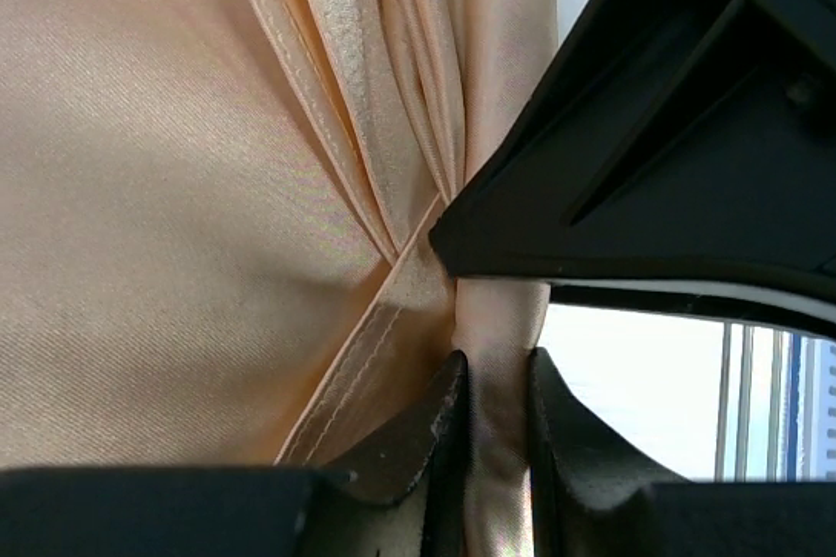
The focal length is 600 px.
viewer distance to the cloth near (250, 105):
5 inches.
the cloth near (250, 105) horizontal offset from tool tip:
Left: 2 inches.
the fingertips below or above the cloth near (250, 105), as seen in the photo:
Below.
